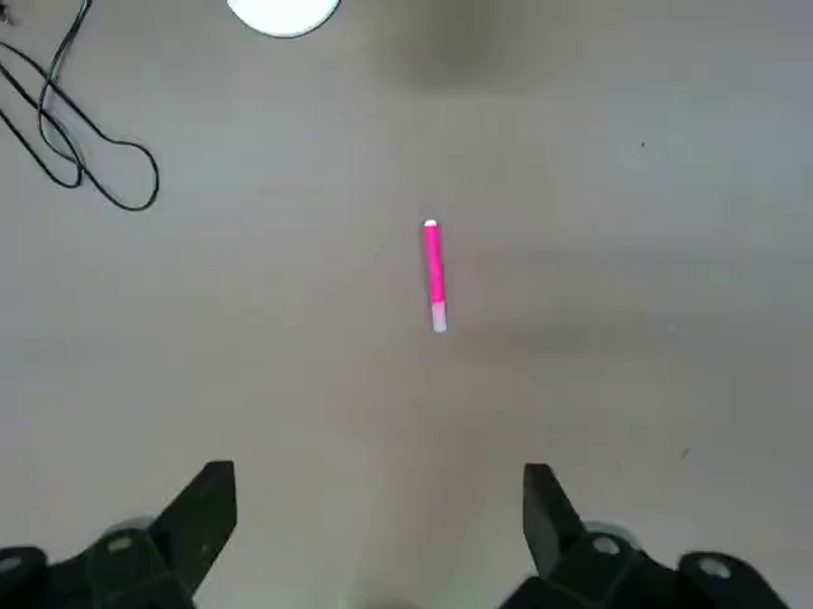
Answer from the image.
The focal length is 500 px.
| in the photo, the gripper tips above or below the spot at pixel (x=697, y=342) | Below. |
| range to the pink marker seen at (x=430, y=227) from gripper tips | 44 centimeters. |
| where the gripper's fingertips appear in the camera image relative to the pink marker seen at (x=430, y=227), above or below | Below. |
